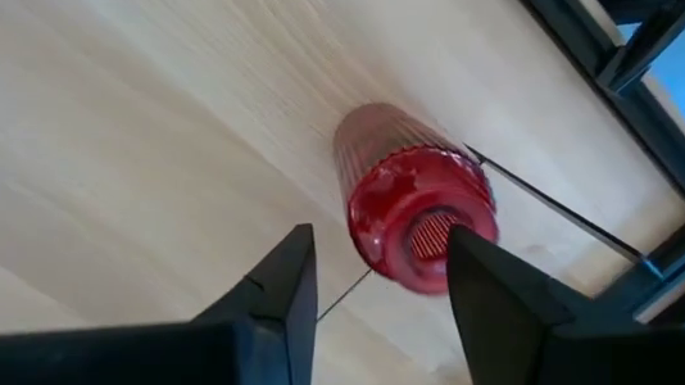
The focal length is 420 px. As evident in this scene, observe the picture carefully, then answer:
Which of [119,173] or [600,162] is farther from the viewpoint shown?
[600,162]

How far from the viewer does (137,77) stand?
0.231 m

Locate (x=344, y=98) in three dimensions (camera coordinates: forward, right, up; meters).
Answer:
(0.248, 0.001, 0.056)

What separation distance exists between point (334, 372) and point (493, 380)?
0.973 feet

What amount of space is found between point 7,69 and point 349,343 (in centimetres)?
29.3

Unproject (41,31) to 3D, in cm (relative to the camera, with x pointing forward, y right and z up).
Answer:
(22.1, -16.2, 8.7)

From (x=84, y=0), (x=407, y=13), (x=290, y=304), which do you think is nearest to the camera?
(x=290, y=304)

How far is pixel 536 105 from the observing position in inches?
11.33

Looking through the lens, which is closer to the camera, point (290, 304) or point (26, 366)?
point (26, 366)

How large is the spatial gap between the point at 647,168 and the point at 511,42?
0.148m

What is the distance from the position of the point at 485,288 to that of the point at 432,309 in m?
0.272

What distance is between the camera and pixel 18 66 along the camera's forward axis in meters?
0.226

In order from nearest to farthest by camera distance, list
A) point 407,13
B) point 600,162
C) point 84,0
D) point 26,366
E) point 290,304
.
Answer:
point 26,366 → point 290,304 → point 84,0 → point 407,13 → point 600,162

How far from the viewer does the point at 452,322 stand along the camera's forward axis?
34.3 centimetres

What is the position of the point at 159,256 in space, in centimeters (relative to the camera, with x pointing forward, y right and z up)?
(26.8, -11.8, -4.1)

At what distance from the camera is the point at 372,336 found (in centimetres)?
34.1

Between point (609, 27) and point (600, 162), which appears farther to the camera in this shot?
point (600, 162)

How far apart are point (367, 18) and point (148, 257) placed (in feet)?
0.679

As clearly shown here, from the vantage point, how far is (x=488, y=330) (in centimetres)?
8.1

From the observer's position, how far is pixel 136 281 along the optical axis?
310mm

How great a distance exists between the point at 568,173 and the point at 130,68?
0.303m

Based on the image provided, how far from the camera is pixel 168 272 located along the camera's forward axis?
274mm

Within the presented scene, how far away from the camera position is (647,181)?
0.313 meters
